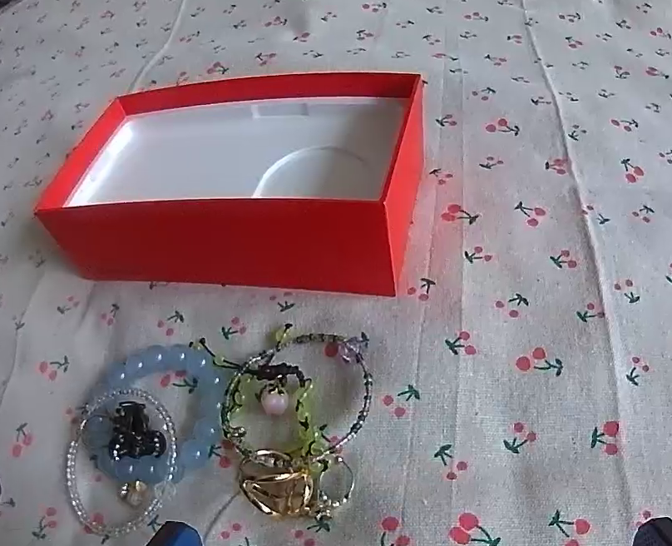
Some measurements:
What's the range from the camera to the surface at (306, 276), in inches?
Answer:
Around 8.8 in.
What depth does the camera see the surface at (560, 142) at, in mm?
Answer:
That's 267 mm.
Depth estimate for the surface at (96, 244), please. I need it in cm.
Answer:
Its depth is about 23.6 cm.
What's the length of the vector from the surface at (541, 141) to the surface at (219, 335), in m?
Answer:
Close to 0.201 m.
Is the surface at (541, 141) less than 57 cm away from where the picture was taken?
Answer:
yes
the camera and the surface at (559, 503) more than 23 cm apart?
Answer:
no
